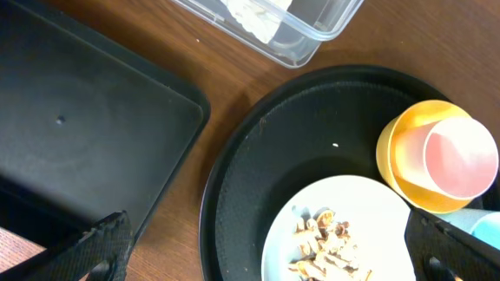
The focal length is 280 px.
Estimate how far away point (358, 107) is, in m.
0.339
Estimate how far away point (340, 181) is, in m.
0.311
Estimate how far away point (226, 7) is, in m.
0.317
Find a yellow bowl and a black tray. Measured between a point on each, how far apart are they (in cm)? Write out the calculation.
Yellow bowl: pixel (430, 111), depth ~ 30.0 cm
Black tray: pixel (335, 107), depth ~ 33.4 cm
Difference in the image plane ~ 9.5 cm
Depth difference = 33.4 - 30.0 = 3.4 cm
Distance = sqrt(difference in the image plane**2 + depth difference**2) = sqrt(9.5**2 + 3.4**2) = 10.1 cm
